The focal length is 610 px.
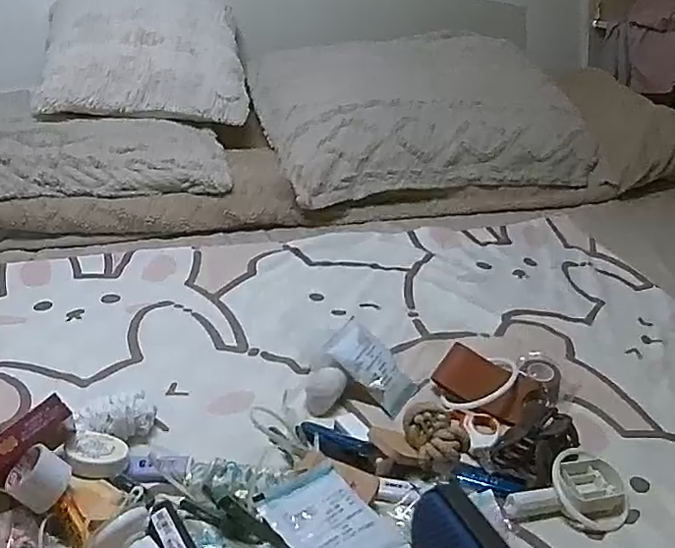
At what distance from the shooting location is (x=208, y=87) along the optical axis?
1038 millimetres

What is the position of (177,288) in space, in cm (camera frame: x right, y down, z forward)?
(-19.9, 1.7, 73.8)

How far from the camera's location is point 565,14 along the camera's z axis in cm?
152.4

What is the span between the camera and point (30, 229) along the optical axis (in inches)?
32.66

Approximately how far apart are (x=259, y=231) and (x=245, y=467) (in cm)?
54.7

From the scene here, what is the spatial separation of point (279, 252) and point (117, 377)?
0.342 metres

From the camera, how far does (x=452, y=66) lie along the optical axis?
3.943 feet

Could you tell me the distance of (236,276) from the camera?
2.535 feet

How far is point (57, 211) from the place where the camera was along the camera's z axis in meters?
0.846

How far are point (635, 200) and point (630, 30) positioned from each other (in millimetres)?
550

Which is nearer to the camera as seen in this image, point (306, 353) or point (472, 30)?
point (306, 353)

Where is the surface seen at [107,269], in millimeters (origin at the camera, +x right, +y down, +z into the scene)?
(-308, -8, 775)

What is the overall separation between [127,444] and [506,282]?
563 millimetres

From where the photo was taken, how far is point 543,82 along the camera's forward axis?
1226 mm

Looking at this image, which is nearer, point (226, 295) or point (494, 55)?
point (226, 295)

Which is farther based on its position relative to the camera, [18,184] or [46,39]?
[46,39]

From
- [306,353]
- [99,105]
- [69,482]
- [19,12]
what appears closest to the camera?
[69,482]

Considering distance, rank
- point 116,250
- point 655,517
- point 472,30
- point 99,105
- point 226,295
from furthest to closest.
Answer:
point 472,30
point 99,105
point 116,250
point 226,295
point 655,517

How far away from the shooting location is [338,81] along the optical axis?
3.662ft

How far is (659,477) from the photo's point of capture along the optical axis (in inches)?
18.64

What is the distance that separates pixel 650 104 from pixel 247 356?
123.6 cm

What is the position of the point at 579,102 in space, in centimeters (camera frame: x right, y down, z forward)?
(59.4, -39.9, 132.2)

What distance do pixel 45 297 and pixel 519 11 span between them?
4.515 feet
